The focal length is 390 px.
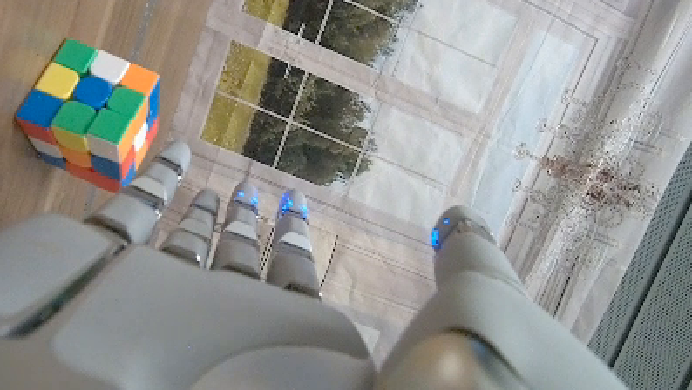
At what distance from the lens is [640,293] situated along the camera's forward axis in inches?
59.85

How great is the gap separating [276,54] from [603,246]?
25.63 inches

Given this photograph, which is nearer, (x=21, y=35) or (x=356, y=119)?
(x=21, y=35)

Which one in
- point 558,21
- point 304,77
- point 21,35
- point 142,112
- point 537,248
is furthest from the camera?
point 537,248

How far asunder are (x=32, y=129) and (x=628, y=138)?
85.3cm

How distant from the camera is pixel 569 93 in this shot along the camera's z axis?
2.334ft

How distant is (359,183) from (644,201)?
1.633ft

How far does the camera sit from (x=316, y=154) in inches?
24.88

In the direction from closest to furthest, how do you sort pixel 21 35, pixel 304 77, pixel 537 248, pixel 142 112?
pixel 21 35
pixel 142 112
pixel 304 77
pixel 537 248

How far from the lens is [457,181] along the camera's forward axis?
695mm

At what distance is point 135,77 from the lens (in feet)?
0.696

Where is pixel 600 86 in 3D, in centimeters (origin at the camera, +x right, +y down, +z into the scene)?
(41.4, -17.0, 72.1)

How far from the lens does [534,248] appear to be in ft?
2.451

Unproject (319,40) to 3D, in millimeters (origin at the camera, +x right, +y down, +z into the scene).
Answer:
(-44, -224, 601)

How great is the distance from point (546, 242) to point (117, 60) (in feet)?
2.409

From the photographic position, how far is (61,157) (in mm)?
207

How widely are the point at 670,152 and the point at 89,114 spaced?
0.891 m

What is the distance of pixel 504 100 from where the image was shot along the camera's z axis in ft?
2.245

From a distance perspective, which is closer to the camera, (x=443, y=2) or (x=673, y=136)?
(x=443, y=2)

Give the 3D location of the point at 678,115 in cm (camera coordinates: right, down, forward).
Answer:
(55.4, -12.8, 76.0)

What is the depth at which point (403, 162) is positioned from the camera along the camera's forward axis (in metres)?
0.667

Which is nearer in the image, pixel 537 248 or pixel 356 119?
pixel 356 119

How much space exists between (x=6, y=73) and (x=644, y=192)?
35.53 inches
